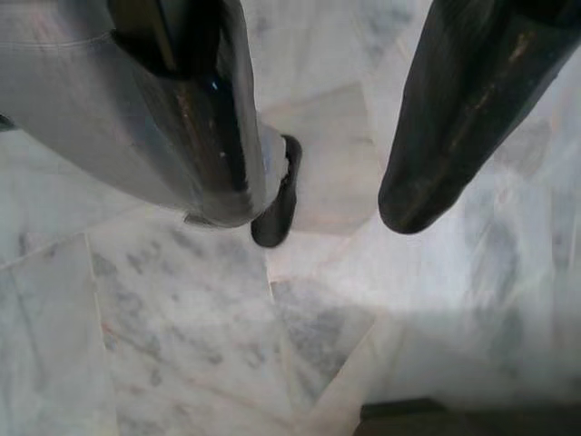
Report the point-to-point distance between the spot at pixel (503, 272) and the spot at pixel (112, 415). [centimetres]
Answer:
roughly 73.4 centimeters
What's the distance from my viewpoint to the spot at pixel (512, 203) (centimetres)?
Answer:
roughly 60.2 centimeters
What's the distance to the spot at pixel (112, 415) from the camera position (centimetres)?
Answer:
roughly 63.9 centimeters
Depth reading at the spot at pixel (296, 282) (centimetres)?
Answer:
roughly 61.9 centimeters
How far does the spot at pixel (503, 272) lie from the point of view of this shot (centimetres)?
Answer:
roughly 60.2 centimeters
